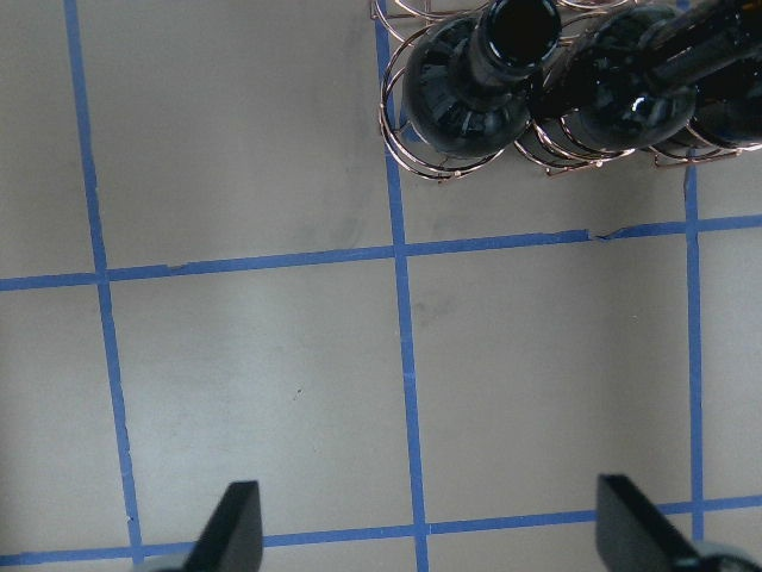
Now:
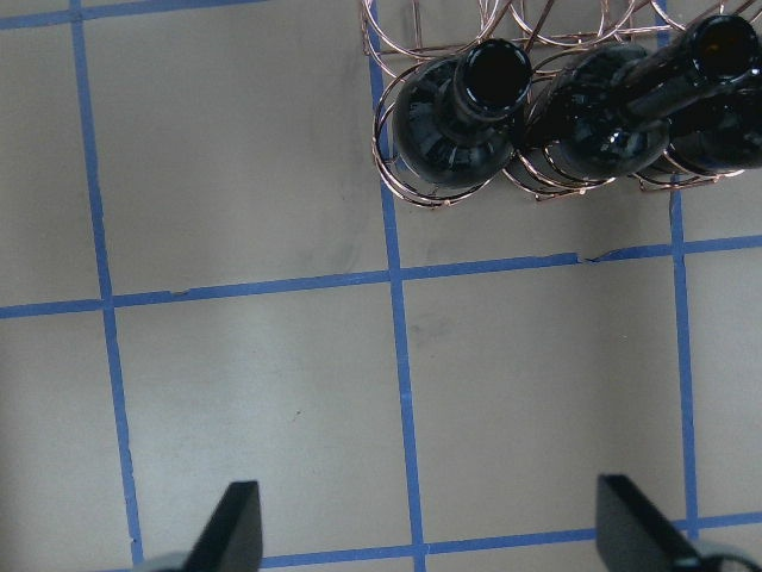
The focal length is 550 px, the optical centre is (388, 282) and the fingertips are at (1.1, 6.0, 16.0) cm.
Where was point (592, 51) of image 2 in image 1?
[614, 13]
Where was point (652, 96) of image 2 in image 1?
[682, 59]
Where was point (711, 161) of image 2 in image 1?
[734, 133]
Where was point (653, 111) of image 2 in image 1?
[681, 76]
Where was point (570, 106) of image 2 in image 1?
[592, 71]
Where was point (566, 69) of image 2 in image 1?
[586, 33]
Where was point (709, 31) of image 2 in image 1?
out of view
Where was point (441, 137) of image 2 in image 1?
[455, 101]
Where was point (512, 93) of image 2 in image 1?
[539, 48]
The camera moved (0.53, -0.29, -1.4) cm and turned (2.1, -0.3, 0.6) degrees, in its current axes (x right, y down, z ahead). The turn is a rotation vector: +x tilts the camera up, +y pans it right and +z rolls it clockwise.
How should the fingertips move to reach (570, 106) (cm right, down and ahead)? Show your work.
Match in image 1: (592, 71)
Lens distortion: small
Corrected for the turn = (592, 71) rotated by (-2.1, 0.3, -0.6) degrees = (590, 91)
Disparity in x = 590 - 570 = 20 px
Pixels from centre = 590 - 388 = 202 px
Depth = (focal length · move right - pixels from centre · move ahead) / disparity = (550 · 0.53 - 202 · (-1.4)) / 20 = (291.5 - (-282.8)) / 20 = 574.3 / 20 = 28.7 cm
Right of the camera = (x - centre x) · depth / focal length = (570 - 388) · 28.7 / 550 = 9.5 cm
Down from the camera = (y - centre y) · depth / focal length = (106 - 282) · 28.7 / 550 = -9.2 cm
Offset = (right, down, depth) - fingertips = (9.5, -9.2, 28.7) - (1.1, 6.0, 16.0) = (8.4, -15.2, 12.7) cm
Between the fingers? no
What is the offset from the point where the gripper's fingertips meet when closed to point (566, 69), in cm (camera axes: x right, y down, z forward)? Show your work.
Match in image 1: (586, 33)
Lens distortion: small
Corrected for the turn = (586, 33) rotated by (-2.1, 0.3, -0.6) degrees = (584, 54)
Disparity in x = 584 - 566 = 18 px
Pixels from centre = 584 - 388 = 196 px
Depth = (focal length · move right - pixels from centre · move ahead) / disparity = (550 · 0.53 - 196 · (-1.4)) / 18 = (291.5 - (-274.4)) / 18 = 565.9 / 18 = 31.4 cm
Right of the camera = (x - centre x) · depth / focal length = (566 - 388) · 31.4 / 550 = 10.2 cm
Down from the camera = (y - centre y) · depth / focal length = (69 - 282) · 31.4 / 550 = -12.2 cm
Offset = (right, down, depth) - fingertips = (10.2, -12.2, 31.4) - (1.1, 6.0, 16.0) = (9.1, -18.2, 15.4) cm
Between the fingers? no
